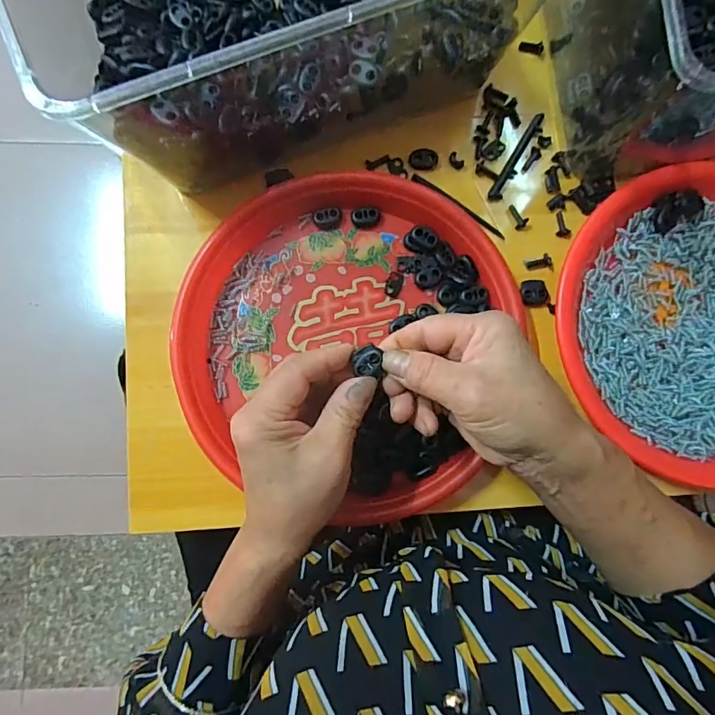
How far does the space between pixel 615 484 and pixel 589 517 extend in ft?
0.103

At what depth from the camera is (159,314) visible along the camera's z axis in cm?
35.2

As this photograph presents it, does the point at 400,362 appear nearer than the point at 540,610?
No

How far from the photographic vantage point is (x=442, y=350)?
0.882ft

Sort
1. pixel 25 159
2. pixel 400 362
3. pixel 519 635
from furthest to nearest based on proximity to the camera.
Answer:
pixel 25 159, pixel 400 362, pixel 519 635

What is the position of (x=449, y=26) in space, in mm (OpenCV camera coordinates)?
(60, -216, 306)

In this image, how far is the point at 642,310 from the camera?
1.150 feet

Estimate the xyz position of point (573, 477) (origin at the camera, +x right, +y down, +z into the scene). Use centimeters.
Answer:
(11.7, 6.5, 25.5)

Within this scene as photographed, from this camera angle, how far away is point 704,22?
0.314 meters

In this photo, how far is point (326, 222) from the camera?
1.147ft

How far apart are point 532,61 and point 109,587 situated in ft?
3.145

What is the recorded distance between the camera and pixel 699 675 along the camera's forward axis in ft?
0.631

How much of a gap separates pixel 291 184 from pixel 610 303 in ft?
0.812

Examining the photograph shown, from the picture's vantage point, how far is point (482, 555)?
11.84 inches

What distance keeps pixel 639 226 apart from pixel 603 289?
0.182ft

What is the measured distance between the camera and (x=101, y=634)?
814 mm

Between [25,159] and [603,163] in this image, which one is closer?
[603,163]

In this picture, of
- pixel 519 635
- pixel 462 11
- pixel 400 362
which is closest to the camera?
pixel 519 635

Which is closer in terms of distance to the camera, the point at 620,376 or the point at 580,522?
the point at 580,522

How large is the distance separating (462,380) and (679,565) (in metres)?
0.170

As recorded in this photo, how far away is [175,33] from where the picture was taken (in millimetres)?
317

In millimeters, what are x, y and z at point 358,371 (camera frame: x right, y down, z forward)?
(1, 8, 273)

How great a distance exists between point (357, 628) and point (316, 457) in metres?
0.083
